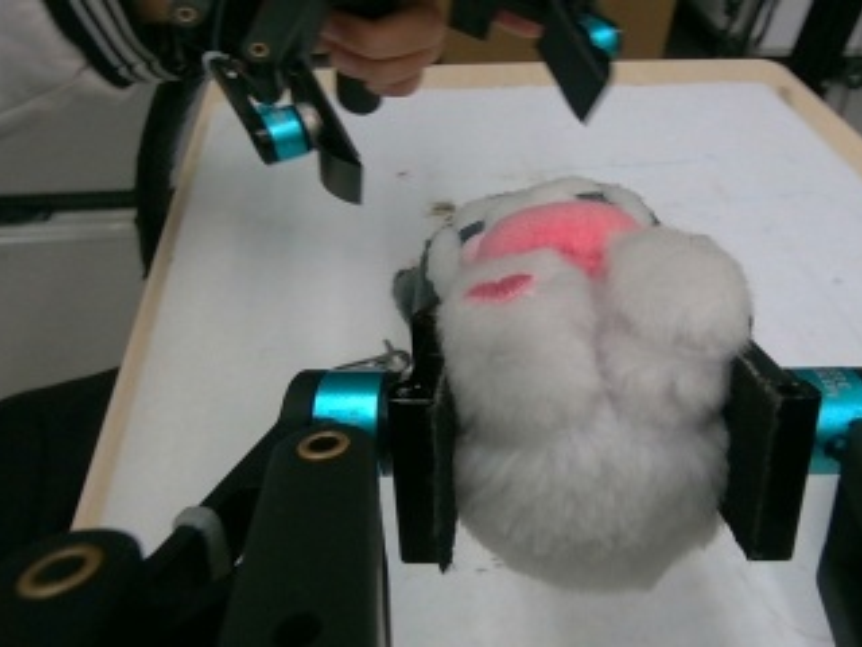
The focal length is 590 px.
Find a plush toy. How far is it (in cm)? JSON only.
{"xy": [596, 303], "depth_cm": 8.8}
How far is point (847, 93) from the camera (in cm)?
208.0
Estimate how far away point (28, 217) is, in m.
1.310
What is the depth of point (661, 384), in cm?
8.2
